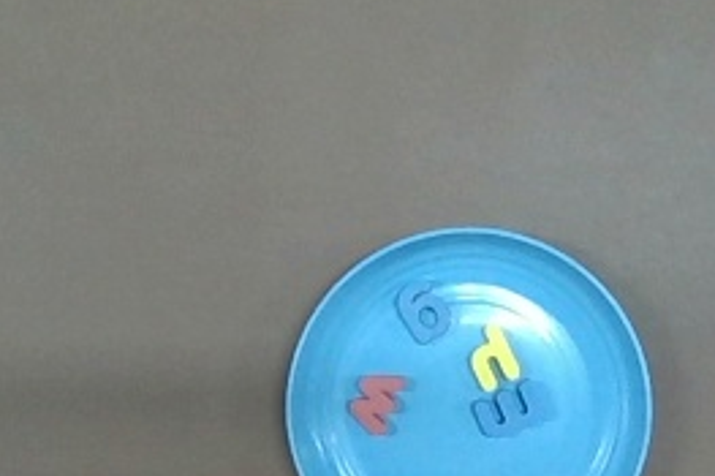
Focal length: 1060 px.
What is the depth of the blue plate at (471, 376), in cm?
56.9
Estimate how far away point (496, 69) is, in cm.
57.3
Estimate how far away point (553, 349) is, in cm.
58.2
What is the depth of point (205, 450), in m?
0.596
